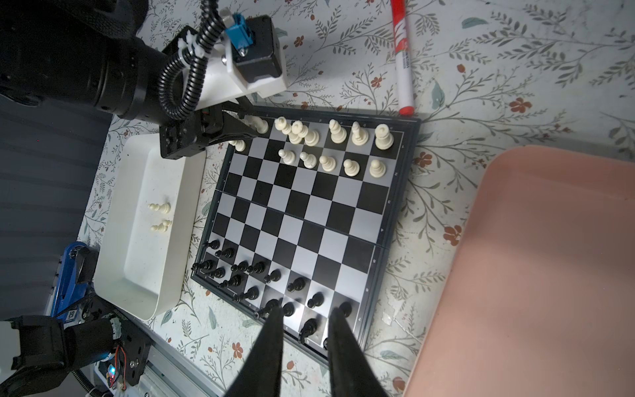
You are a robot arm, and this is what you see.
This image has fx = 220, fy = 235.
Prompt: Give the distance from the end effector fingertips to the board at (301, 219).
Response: 167 millimeters, roughly.

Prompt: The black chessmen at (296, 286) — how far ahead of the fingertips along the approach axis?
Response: 110 millimeters more.

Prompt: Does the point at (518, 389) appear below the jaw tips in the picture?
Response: Yes.

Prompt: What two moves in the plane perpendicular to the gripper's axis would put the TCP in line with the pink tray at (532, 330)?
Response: Correction is 181 millimeters to the right and 82 millimeters down.

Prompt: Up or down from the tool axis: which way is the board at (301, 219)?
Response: For pointing at the board at (301, 219), the required vertical shift in the gripper's frame is down.

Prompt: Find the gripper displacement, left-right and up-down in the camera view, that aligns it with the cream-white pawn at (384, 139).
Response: 80 millimeters to the right and 32 millimeters up, then it's aligned.

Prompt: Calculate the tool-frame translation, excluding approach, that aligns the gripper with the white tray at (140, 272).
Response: In gripper coordinates, pointing the fingers straight at the white tray at (140, 272) calls for a shift of 298 millimeters to the left and 214 millimeters down.

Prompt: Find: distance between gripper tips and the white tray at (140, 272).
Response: 440 millimeters, roughly.

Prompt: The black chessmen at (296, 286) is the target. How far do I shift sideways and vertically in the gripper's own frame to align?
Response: Aligning the claw with the black chessmen at (296, 286) in the gripper's frame takes 9 millimeters to the left and 103 millimeters down.

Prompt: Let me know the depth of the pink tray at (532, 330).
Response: I'd say 176 millimeters.

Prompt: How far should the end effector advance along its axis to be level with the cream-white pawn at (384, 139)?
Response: 157 millimeters in the pointing direction.

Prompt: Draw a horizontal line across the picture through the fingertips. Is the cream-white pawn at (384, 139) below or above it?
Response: In the picture, the cream-white pawn at (384, 139) is above the fingertips.

